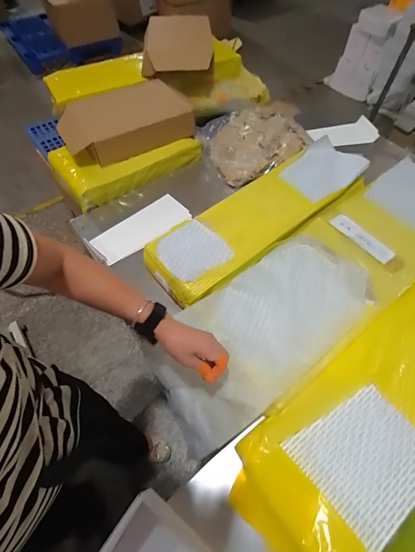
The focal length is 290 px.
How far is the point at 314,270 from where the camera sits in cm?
72.4

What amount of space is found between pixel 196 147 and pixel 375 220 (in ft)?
2.130

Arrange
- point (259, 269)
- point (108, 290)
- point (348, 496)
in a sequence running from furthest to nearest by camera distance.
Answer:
point (259, 269) → point (348, 496) → point (108, 290)

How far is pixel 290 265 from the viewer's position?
2.421ft

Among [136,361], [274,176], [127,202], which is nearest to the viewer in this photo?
[274,176]

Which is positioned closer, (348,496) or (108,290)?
(108,290)

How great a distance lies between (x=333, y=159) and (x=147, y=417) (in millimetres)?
1255

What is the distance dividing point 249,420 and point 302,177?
80.9 cm

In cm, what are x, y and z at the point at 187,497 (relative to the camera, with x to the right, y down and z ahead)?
(-3.8, 42.6, 54.9)

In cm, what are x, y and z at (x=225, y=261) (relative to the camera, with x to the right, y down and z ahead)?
(4.5, -3.6, 72.0)

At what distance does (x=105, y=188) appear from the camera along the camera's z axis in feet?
3.054

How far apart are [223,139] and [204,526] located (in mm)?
1115

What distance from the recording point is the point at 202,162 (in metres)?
1.069

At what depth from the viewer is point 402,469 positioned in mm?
530

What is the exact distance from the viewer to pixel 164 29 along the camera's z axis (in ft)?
4.104

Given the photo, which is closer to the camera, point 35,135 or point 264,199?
point 264,199

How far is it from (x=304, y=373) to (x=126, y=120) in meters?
1.375

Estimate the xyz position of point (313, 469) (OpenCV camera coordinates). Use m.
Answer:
(0.197, 0.358, 0.530)

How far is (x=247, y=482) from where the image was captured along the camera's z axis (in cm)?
51.4

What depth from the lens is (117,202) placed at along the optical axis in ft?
3.202

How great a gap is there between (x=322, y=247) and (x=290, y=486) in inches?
21.23

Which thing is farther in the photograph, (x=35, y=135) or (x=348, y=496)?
(x=35, y=135)

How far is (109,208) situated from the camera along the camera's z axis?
38.24 inches
